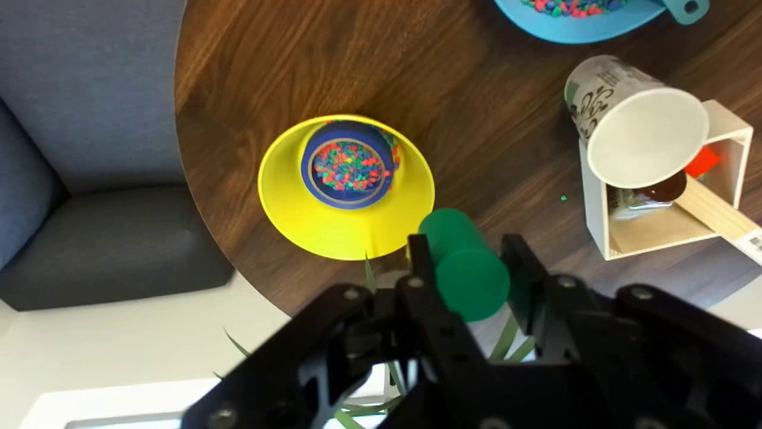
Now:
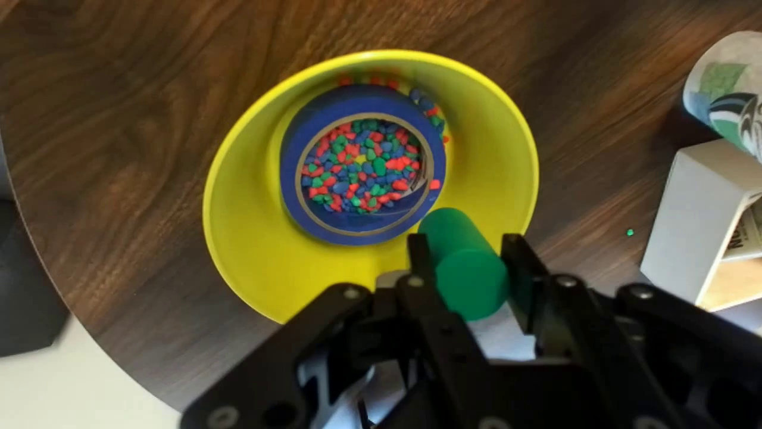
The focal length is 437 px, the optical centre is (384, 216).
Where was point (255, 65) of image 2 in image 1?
[284, 117]
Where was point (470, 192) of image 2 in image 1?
[412, 176]
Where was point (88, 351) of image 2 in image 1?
[245, 289]
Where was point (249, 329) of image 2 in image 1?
[309, 260]
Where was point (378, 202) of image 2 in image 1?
[364, 184]
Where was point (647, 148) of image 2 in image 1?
[552, 137]
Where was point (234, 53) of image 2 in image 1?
[273, 113]
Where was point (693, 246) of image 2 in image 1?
[596, 206]
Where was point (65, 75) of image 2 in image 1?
[204, 132]
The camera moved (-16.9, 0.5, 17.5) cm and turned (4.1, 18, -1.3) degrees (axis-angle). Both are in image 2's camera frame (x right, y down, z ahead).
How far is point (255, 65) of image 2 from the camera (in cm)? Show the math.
Same point in image 1: (284, 117)
Lens distortion: small
Without the rotation = (284, 117) rotated by (-4.1, -18, 1.3) degrees = (128, 135)
Shift in x = 128 - 255 = -127 px
Pixels from centre = 128 - 384 = -256 px
Depth = (focal length * move right - pixels from centre * move ahead) / shift = (437 * (-16.9) - (-256) * 17.5) / (-127) = (-7385.3 - (-4480)) / (-127) = -2905.3 / (-127) = 22.9 cm
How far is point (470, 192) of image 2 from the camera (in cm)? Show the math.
Same point in image 1: (412, 176)
Lens distortion: small
Without the rotation = (412, 176) rotated by (-4.1, -18, 1.3) degrees = (273, 206)
Shift in x = 273 - 470 = -197 px
Pixels from centre = 273 - 384 = -111 px
Depth = (focal length * move right - pixels from centre * move ahead) / shift = (437 * (-16.9) - (-111) * 17.5) / (-197) = (-7385.3 - (-1942.5)) / (-197) = -5442.8 / (-197) = 27.6 cm
